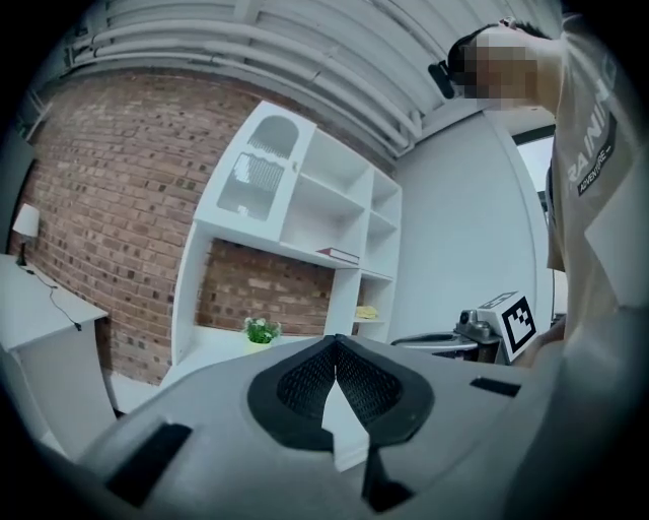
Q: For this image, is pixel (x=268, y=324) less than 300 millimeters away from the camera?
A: no
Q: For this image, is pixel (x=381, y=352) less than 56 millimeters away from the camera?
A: no
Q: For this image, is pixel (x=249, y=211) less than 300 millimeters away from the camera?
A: no
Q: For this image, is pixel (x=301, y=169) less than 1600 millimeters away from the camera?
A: yes
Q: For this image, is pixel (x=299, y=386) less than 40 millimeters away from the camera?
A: no
